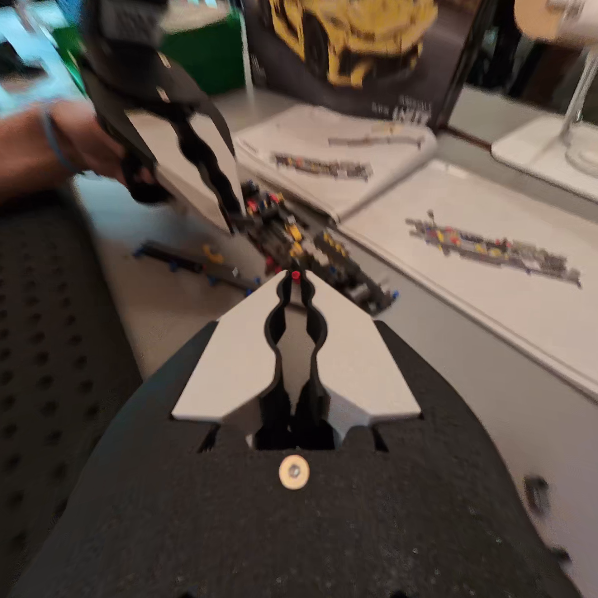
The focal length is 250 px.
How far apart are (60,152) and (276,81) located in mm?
408

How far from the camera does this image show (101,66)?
16.8 centimetres

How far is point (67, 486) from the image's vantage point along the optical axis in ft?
0.470

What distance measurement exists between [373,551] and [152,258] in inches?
11.55

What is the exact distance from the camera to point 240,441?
5.8 cm

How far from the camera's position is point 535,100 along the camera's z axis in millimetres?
1699

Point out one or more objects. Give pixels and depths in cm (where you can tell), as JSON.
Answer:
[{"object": "chassis", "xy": [291, 239], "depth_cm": 26.0}, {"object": "small red pin", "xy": [295, 275]}]

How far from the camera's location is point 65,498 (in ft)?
0.461

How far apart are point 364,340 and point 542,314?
219 mm

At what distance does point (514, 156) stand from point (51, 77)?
97.7 cm

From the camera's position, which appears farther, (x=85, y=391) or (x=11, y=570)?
(x=85, y=391)

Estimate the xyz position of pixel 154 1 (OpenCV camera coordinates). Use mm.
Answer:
(-95, -196, 165)

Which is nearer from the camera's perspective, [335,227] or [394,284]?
[394,284]

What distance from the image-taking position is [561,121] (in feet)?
1.254

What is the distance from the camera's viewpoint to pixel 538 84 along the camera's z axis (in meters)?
1.613

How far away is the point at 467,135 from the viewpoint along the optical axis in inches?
14.89

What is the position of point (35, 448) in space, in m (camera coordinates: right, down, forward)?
(-0.163, 0.092, 0.155)

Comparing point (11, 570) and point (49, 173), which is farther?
point (49, 173)
